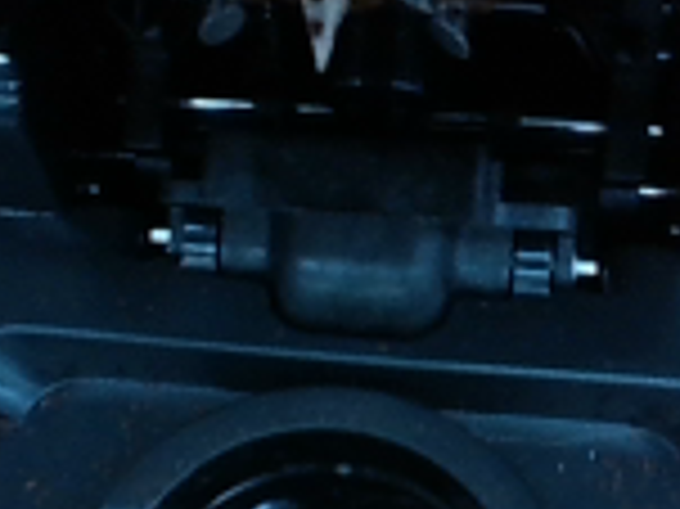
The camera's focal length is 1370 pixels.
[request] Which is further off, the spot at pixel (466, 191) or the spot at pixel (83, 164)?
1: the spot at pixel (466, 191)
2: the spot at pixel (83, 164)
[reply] 2
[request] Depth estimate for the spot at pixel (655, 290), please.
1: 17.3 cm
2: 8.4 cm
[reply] 1
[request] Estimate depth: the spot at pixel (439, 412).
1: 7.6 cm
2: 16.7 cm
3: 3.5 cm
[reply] 2
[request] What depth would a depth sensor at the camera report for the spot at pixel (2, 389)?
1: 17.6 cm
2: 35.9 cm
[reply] 1
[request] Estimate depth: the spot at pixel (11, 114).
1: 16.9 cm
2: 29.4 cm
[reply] 1
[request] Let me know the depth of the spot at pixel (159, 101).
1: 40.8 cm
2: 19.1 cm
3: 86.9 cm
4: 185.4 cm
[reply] 2
